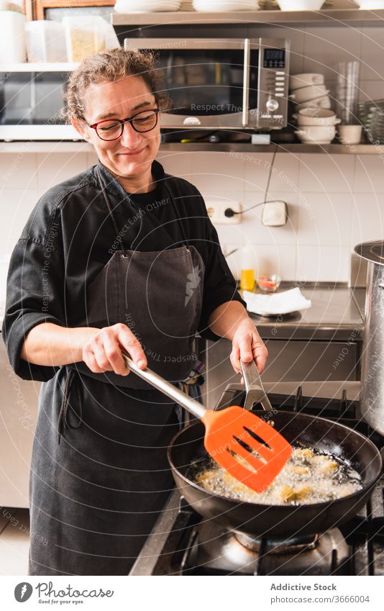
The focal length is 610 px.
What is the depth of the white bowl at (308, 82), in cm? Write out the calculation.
Endpoints: (289, 83), (324, 77)
Real size ≈ 10.5 cm
Size in the image = √((324 - 289)² + (83 - 77)²) = 36 px
Depth = focal length · real size / size in the image = 610 · 10.5 / 36 = 177.9 cm
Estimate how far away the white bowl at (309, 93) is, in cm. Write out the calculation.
Endpoints: (290, 98), (326, 88)
Real size ≈ 11.3 cm
Size in the image = √((326 - 290)² + (98 - 88)²) = 37 px
Depth = focal length · real size / size in the image = 610 · 11.3 / 37 = 186.3 cm
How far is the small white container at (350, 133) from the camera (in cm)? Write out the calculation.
Endpoints: (338, 134), (361, 134)
Real size ≈ 7.0 cm
Size in the image = 361 - 338 = 23 px
Depth = focal length · real size / size in the image = 610 · 7.0 / 23 = 185.7 cm
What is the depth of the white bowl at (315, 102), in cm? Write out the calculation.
Endpoints: (295, 106), (331, 105)
Real size ≈ 10.5 cm
Size in the image = √((331 - 295)² + (106 - 105)²) = 36 px
Depth = focal length · real size / size in the image = 610 · 10.5 / 36 = 177.9 cm
